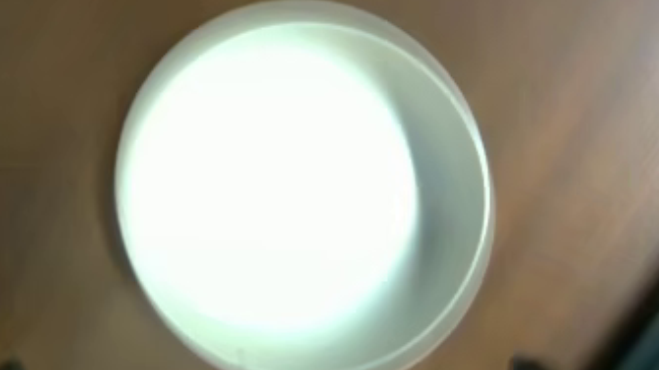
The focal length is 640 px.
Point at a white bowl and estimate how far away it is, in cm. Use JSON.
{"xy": [303, 182], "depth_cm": 38.4}
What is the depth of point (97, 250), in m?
0.424
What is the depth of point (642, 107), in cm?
33.2
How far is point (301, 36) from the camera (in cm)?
37.8
